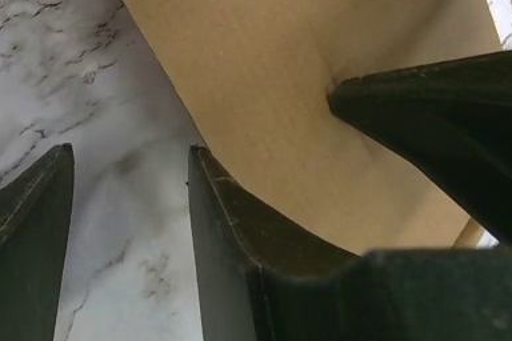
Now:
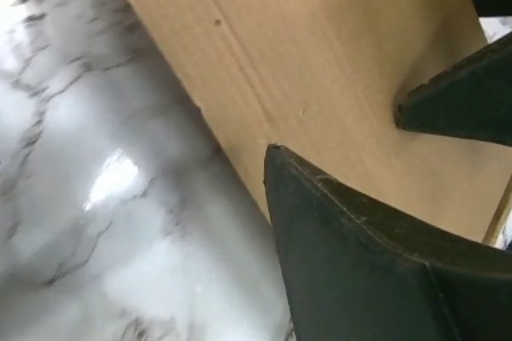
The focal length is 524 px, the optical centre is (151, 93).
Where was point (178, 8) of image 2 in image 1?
moved
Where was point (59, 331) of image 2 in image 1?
out of view
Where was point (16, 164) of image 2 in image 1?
out of view
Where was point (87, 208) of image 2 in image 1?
hidden
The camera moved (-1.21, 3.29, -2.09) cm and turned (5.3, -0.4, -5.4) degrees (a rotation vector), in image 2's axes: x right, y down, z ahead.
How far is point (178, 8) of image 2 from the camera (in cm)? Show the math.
In image 1: it moved, so can't triangulate
Depth by eye ≈ 15.4 cm
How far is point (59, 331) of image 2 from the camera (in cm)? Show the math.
In image 1: out of view, so can't triangulate
Depth by eye ≈ 16.7 cm
